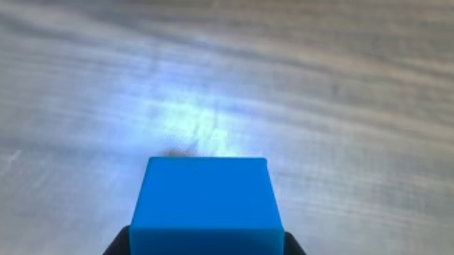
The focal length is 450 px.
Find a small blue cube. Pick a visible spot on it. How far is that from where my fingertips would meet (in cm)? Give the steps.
Where the fingertips would meet: pixel (206, 253), depth ~ 9.9 cm
Small blue cube: pixel (205, 232), depth ~ 7.5 cm
Ahead = object depth - fingertip depth = 7.5 - 9.9 = -2.4 cm
Right of the fingertips ~ 0.0 cm
Down from the fingertips ~ -1.1 cm
Distance = sqrt(ahead**2 + right**2 + down**2) = sqrt((-2.4)**2 + 0.0**2 + (-1.1)**2) = 2.6 cm
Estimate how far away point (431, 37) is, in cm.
24.4
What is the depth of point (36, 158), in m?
0.251
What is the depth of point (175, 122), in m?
0.248
